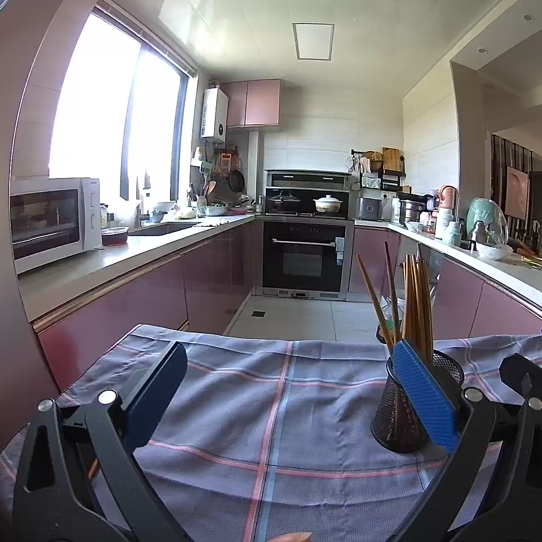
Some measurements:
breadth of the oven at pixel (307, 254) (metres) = 0.84
